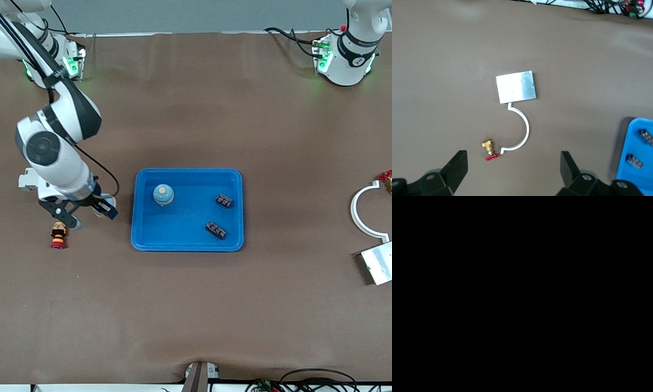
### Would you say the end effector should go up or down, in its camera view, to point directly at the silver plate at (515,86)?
Up.

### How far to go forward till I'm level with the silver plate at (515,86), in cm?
40.6 cm.

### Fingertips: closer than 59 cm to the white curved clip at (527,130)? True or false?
True.

